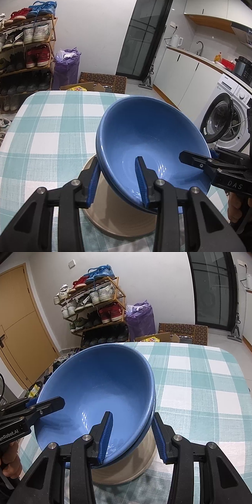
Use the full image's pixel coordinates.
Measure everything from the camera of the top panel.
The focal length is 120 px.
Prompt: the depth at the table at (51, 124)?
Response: Around 308 mm.

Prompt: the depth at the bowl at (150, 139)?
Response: Around 208 mm.

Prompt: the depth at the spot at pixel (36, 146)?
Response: Around 239 mm.

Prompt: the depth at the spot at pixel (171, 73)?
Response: Around 1665 mm.

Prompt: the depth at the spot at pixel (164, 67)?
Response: Around 1791 mm.

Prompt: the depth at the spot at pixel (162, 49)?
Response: Around 1681 mm.

